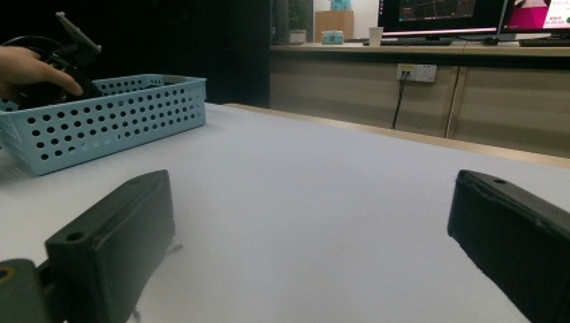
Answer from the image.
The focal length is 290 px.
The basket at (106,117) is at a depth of 40cm.
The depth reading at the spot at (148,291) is 20cm.
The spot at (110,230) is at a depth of 6cm.
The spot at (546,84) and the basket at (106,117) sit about 151cm from each other.
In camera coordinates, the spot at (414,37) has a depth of 165cm.
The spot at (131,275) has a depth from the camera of 7cm.
